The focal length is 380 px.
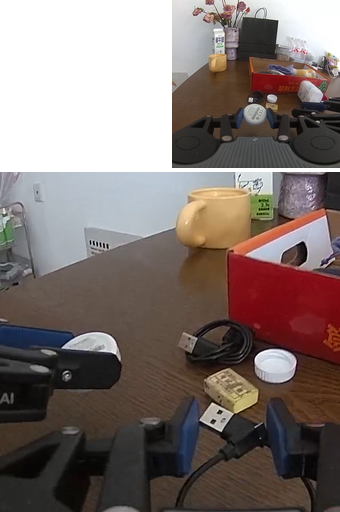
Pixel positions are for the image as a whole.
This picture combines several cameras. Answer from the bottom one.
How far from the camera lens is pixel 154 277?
0.451 metres

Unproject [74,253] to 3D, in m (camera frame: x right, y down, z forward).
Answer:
(-0.409, -0.362, 1.513)

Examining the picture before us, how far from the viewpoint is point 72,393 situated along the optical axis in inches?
10.62

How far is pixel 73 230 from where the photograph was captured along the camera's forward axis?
1449mm

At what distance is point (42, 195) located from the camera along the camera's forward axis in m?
1.535

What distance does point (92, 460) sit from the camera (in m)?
0.090

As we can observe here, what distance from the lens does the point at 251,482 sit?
0.616ft

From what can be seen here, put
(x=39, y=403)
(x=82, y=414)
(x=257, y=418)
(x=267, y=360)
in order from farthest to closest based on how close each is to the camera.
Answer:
1. (x=267, y=360)
2. (x=82, y=414)
3. (x=257, y=418)
4. (x=39, y=403)

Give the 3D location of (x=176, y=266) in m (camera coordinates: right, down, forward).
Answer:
(0.008, -0.096, 0.478)

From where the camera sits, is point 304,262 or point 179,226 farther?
point 179,226

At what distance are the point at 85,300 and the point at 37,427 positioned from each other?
0.197m

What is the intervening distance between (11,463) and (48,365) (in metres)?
0.077

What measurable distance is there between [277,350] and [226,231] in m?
0.290

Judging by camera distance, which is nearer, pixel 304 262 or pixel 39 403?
pixel 39 403

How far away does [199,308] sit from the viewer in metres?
0.368

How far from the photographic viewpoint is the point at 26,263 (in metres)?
1.849

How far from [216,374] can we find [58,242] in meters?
1.493
